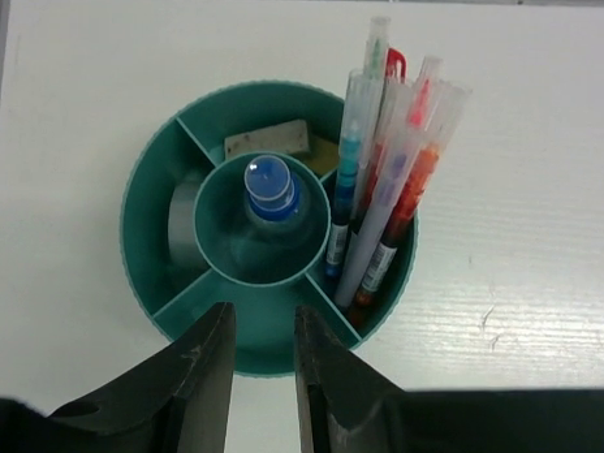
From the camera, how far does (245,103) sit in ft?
0.88

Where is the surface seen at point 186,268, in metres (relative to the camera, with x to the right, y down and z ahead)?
(-0.062, 0.023, 0.270)

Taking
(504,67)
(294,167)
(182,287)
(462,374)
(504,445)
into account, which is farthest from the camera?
(504,67)

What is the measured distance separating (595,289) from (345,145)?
0.21 metres

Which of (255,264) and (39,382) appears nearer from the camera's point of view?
(255,264)

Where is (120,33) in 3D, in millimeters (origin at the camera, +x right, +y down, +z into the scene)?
(-131, -139, 369)

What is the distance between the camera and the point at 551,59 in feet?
1.17

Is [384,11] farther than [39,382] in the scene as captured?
Yes

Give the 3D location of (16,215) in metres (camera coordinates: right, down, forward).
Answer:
(-0.202, -0.008, 0.350)

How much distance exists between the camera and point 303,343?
110 mm

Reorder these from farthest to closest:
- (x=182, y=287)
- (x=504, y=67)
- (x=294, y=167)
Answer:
(x=504, y=67)
(x=182, y=287)
(x=294, y=167)

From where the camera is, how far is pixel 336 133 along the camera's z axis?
0.28 metres

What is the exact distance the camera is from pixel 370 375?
0.09 metres

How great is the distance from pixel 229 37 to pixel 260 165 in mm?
208

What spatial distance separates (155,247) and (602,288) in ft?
0.92

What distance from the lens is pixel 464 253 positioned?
13.29 inches

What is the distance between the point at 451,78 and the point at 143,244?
23.3 cm

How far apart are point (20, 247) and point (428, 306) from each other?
0.28 metres

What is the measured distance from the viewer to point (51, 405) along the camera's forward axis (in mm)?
330

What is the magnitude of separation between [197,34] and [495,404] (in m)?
0.38

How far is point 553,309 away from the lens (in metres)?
0.33

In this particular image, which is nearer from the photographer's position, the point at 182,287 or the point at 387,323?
the point at 182,287

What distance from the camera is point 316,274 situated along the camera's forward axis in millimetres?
266
